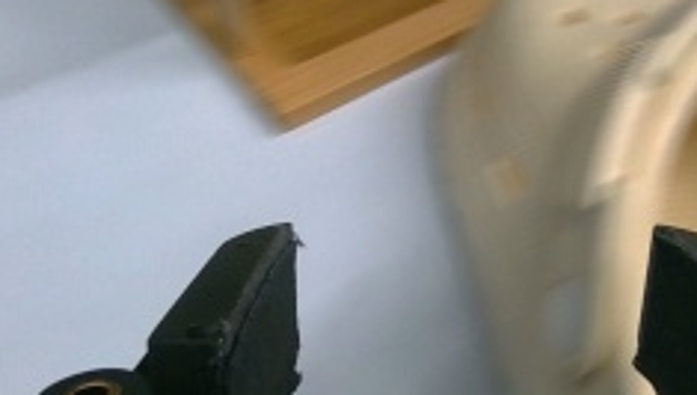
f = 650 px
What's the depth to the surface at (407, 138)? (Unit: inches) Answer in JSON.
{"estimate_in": 9.5}
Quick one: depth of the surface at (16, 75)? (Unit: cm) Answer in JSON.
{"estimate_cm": 26.5}
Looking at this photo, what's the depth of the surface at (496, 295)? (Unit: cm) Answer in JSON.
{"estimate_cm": 18.7}
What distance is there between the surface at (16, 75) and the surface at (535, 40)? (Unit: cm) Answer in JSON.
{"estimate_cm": 19.9}
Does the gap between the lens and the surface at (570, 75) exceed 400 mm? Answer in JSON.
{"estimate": false}
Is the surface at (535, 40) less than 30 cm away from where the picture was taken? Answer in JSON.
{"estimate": true}
